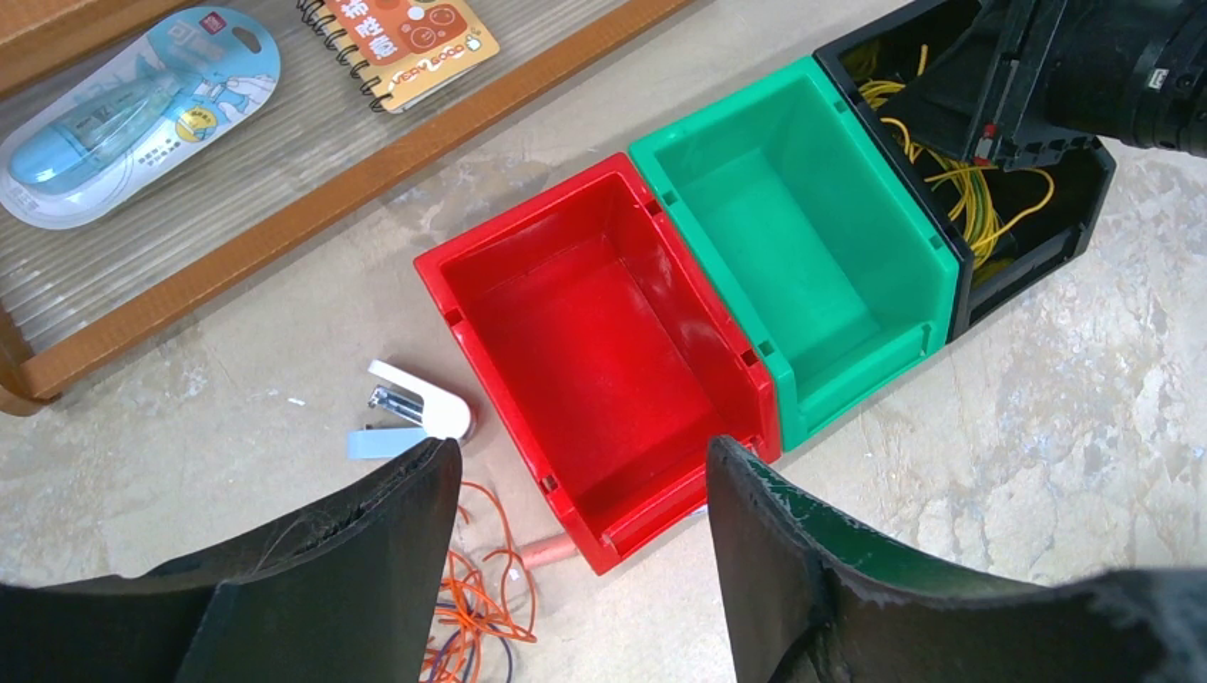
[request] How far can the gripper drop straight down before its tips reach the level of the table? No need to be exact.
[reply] 0.21 m
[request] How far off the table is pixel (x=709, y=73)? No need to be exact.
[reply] 0.00 m
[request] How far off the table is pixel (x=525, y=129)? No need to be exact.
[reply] 0.00 m
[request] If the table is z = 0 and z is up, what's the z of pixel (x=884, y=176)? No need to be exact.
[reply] 0.08 m
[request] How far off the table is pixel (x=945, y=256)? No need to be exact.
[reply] 0.08 m
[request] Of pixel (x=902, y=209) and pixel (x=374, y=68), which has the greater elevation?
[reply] pixel (x=902, y=209)
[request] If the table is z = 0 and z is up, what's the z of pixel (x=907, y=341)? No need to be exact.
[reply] 0.05 m
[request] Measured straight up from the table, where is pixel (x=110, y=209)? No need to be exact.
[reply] 0.02 m
